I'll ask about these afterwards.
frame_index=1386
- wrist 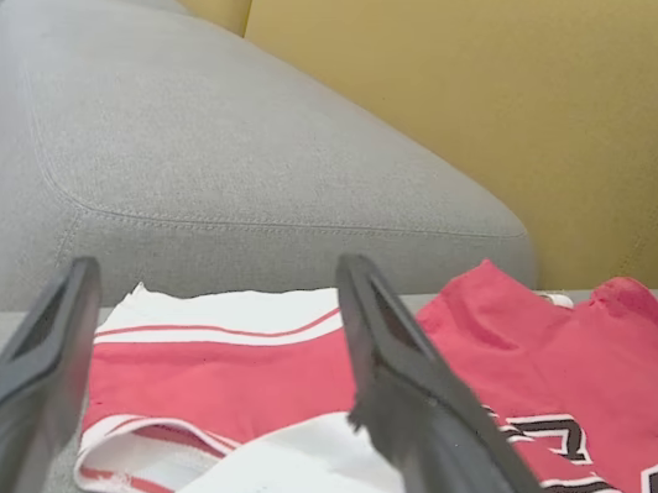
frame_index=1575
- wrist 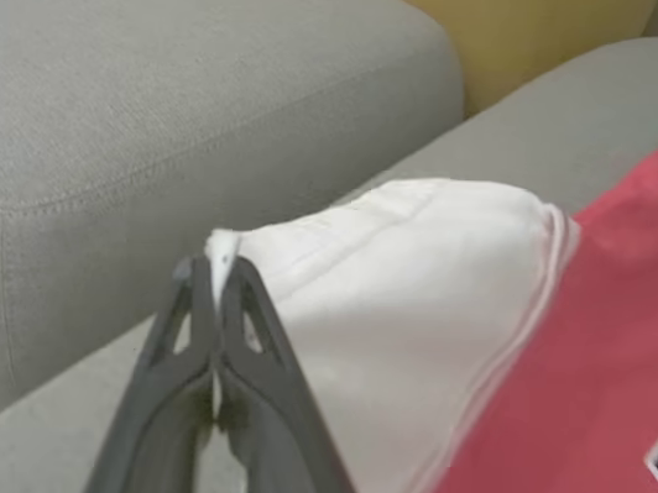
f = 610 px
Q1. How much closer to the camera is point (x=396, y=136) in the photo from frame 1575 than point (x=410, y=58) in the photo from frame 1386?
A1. 37.9 cm.

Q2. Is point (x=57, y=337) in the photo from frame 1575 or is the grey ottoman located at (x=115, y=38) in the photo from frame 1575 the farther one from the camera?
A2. The grey ottoman located at (x=115, y=38) in the photo from frame 1575.

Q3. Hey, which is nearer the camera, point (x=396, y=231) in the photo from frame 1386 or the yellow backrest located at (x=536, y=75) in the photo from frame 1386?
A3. Point (x=396, y=231) in the photo from frame 1386.

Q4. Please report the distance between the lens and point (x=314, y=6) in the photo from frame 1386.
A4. Approximately 122.1 cm.

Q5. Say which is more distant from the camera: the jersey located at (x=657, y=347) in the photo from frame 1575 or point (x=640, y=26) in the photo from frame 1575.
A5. Point (x=640, y=26) in the photo from frame 1575.

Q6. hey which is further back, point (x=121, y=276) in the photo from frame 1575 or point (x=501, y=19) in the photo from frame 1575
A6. Point (x=501, y=19) in the photo from frame 1575.

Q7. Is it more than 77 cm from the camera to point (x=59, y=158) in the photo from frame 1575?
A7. Nope.

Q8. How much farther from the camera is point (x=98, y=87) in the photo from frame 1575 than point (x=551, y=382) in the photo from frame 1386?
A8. 14.6 cm.

